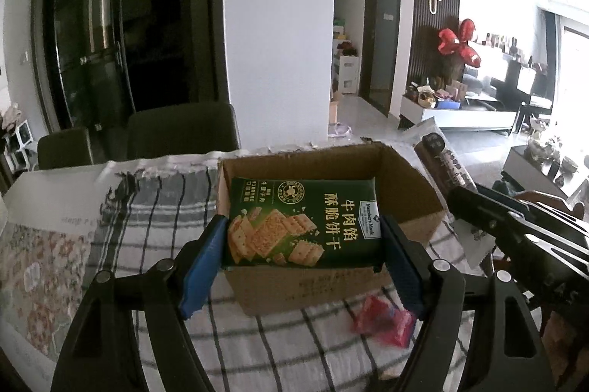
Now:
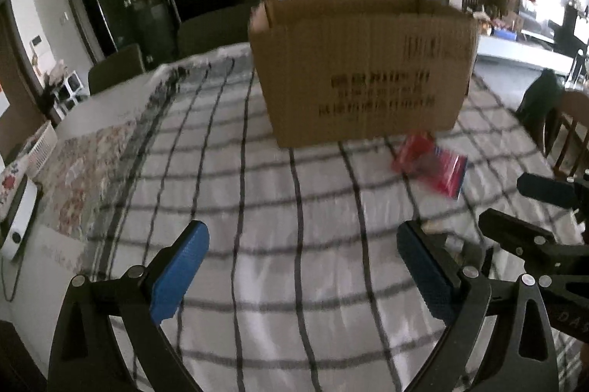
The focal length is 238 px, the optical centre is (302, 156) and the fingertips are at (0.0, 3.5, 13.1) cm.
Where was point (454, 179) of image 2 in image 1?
[406, 332]
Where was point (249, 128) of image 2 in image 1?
[213, 290]
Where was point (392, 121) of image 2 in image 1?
[351, 290]
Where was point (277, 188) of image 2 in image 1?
[251, 354]
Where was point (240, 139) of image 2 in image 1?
[205, 299]
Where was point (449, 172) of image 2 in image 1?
[401, 329]
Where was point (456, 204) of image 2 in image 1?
[407, 350]
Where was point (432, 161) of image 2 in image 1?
[387, 322]
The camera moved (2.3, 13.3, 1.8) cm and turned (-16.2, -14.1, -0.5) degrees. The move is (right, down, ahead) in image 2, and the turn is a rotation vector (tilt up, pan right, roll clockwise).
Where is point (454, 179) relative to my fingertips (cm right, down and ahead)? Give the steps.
In image 1: (406, 332)
Lens distortion: too large to triangulate
Estimated depth ~ 20.4 cm
Right of the camera ~ 15.4 cm
Down from the camera ~ 2.3 cm
From the fingertips = (right, down, depth) - fingertips = (15.4, 2.3, 20.4) - (0.0, 3.5, 13.1) = (15.4, -1.2, 7.3) cm
If I closed now, would that point be between the fingertips? no
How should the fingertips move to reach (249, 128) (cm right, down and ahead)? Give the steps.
In image 1: (213, 290)
Lens distortion: too large to triangulate
Estimated depth ~ 32.7 cm
Right of the camera ~ -7.5 cm
Down from the camera ~ -3.9 cm
From the fingertips = (right, down, depth) - fingertips = (-7.5, -3.9, 32.7) - (0.0, 3.5, 13.1) = (-7.5, -7.4, 19.6) cm
If I closed now, would that point be between the fingertips? no
